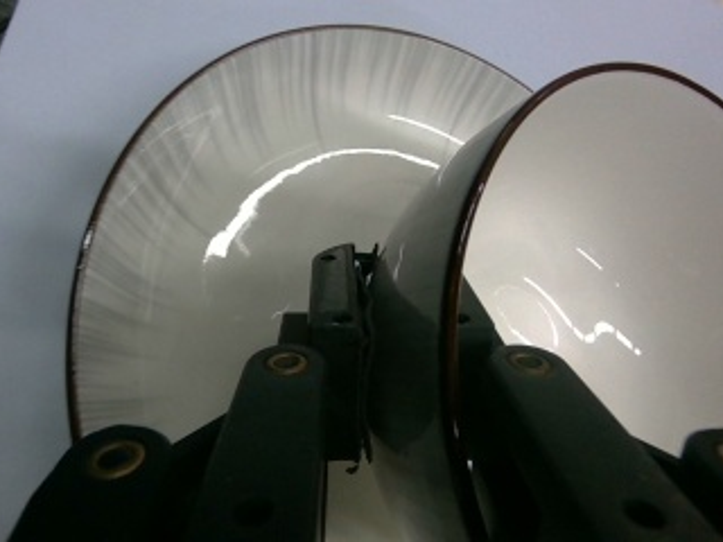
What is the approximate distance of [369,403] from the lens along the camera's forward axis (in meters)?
0.091

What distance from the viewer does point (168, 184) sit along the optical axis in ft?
0.351

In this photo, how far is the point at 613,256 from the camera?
17.1 cm

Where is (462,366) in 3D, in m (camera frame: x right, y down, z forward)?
(0.016, 0.015, 0.079)

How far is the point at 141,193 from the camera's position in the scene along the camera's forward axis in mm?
99

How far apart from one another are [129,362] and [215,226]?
0.130 feet

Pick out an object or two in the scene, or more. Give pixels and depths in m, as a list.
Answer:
- plate (229, 204): 0.124 m
- bowl (636, 260): 0.169 m

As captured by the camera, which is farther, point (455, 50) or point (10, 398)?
point (455, 50)

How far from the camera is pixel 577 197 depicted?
0.161 m

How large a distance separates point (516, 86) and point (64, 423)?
16.0 cm

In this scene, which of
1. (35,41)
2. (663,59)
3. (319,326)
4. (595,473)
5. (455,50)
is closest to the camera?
(595,473)

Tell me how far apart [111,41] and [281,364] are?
0.381 ft

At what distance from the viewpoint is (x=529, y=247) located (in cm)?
17.0

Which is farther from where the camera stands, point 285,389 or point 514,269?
point 514,269

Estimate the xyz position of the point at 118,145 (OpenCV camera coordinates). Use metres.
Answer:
(-0.065, -0.033, 0.126)

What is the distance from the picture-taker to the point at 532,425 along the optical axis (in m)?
0.061

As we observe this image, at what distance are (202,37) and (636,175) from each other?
13.9 cm

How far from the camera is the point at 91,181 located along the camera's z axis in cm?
12.0
